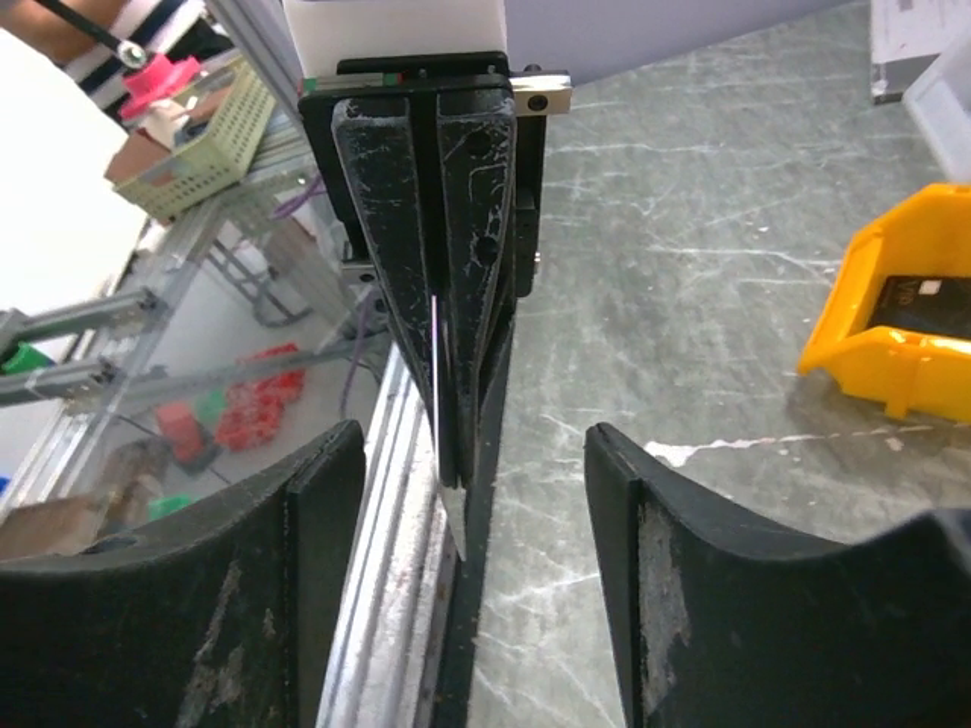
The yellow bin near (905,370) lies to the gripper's right.
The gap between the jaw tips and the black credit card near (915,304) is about 36.2 centimeters.
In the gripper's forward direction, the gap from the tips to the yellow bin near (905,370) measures 11.5 centimeters.
